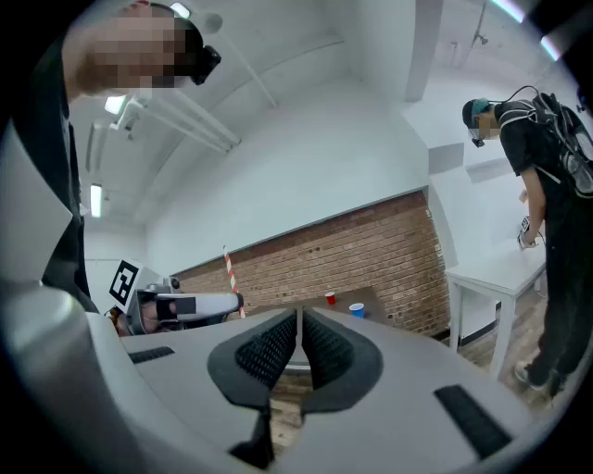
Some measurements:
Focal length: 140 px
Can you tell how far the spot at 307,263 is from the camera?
It's about 54.5in away.

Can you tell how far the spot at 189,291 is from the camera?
It's about 85.6in away.

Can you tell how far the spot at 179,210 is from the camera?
It's about 87.9in away.

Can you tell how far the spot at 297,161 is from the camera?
It's about 54.2in away.

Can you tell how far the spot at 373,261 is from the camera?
It's about 45.7in away.

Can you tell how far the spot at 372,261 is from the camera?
It's about 45.8in away.

